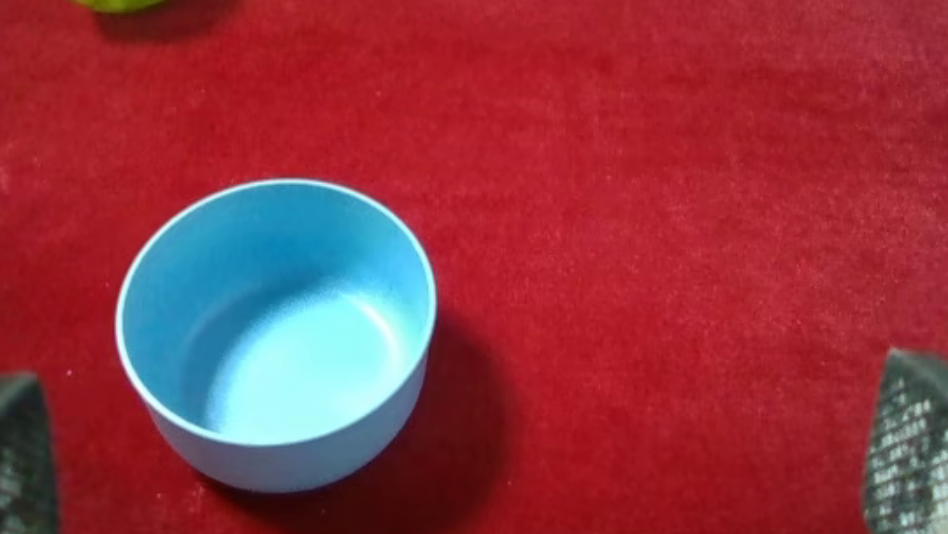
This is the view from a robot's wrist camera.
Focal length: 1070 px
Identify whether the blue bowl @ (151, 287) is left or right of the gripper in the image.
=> Left
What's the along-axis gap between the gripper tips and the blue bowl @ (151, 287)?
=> Approximately 25.8 cm
